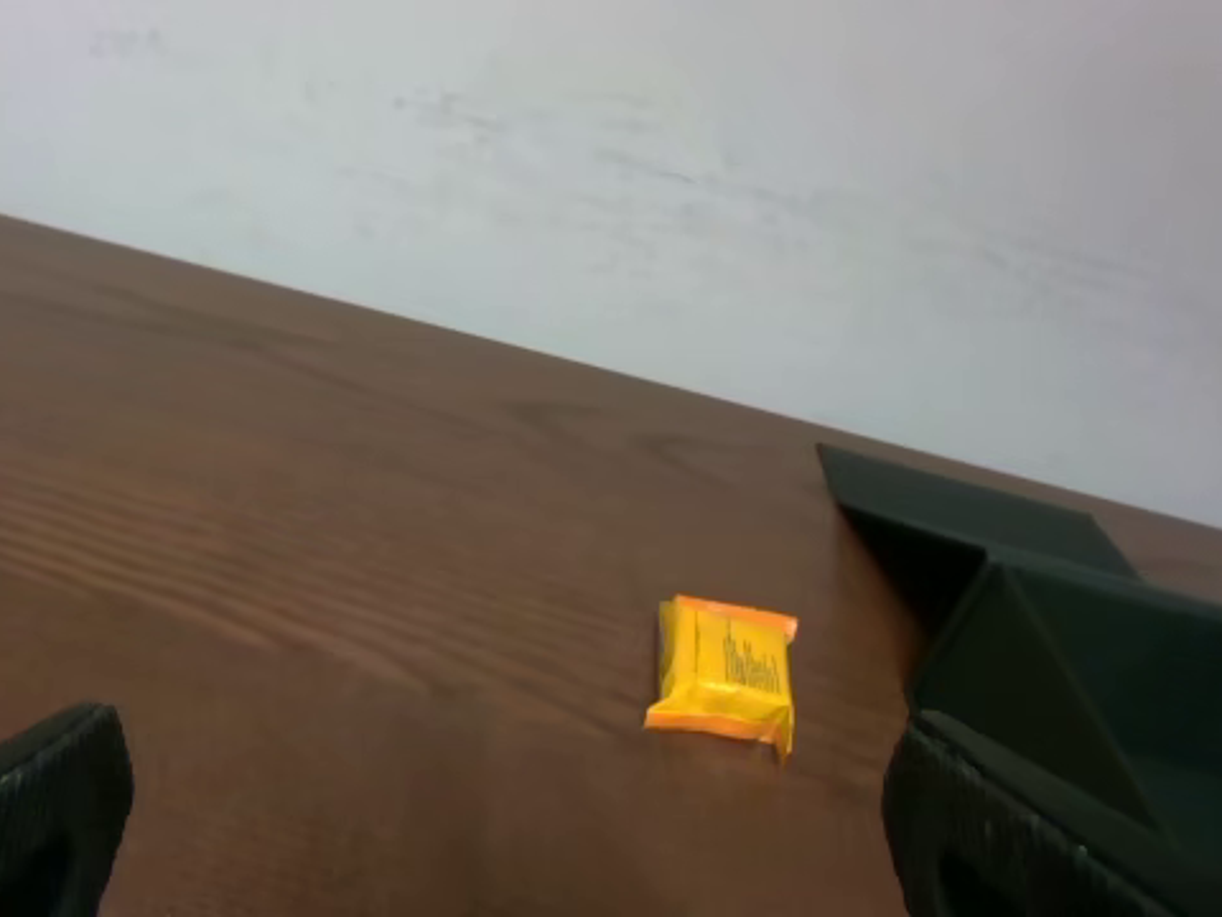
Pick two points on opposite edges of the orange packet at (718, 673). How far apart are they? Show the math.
Physical size ≈ 5.2 cm
Edge pixels: (660, 663), (790, 686)
Size in the image = √((790 − 660)² + (686 − 663)²) = 132 px
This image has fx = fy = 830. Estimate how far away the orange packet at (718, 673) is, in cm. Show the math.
Depth = focal length × physical size / size in the image = 830 × 5.2 / 132 = 32.7 cm
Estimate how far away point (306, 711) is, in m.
0.302
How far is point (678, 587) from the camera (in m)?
0.414
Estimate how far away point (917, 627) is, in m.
0.428
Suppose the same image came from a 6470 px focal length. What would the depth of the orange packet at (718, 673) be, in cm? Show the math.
Depth = focal length × physical size / size in the image = 6470 × 5.2 / 132 = 254.9 cm
